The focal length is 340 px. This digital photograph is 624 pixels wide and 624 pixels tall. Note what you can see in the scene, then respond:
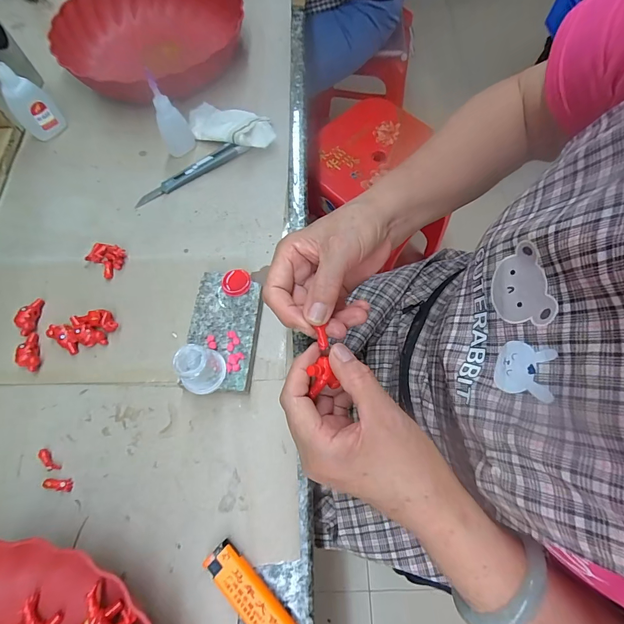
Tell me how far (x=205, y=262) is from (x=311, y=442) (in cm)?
23.1

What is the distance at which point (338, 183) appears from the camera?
28.15 inches

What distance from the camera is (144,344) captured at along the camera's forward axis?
1.085 feet

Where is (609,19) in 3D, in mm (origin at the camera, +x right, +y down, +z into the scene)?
(191, -187, 220)

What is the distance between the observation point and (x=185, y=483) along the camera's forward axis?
284 mm

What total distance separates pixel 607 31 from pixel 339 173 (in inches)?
20.66

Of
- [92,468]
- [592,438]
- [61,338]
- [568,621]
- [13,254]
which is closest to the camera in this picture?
[592,438]

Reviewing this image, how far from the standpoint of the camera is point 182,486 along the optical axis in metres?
0.28

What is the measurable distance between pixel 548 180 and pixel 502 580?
0.24 m

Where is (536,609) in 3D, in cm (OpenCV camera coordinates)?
(12.6, 16.7, 19.3)

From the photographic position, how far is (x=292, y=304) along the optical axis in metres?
0.24

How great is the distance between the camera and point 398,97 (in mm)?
1169

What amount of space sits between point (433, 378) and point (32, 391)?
37.1 cm

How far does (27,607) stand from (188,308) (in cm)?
25.0

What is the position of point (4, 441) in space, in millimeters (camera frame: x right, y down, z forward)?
(-269, 113, 301)

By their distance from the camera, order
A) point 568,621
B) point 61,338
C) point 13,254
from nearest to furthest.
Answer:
point 568,621 → point 61,338 → point 13,254

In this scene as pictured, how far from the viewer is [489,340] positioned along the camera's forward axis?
0.766 feet

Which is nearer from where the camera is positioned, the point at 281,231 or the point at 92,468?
the point at 92,468

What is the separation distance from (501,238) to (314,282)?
131 mm

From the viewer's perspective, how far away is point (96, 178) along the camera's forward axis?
411mm

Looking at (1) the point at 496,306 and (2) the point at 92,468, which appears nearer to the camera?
(1) the point at 496,306

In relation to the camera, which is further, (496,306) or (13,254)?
(13,254)

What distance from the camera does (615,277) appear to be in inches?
6.26
